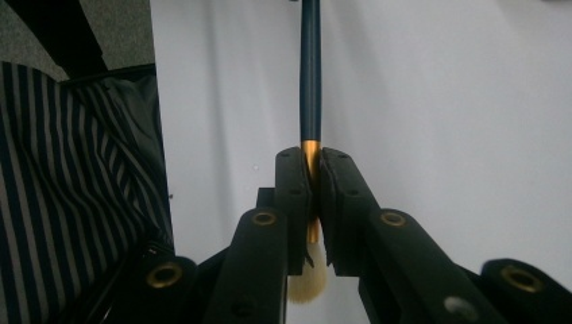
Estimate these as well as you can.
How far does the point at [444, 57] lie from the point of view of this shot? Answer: approx. 221 mm
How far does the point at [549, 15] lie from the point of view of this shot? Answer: approx. 240 mm
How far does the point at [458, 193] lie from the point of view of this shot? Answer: approx. 188 mm
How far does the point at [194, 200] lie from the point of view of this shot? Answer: approx. 178 mm
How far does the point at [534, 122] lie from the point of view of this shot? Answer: approx. 208 mm
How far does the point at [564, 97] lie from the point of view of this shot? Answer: approx. 216 mm
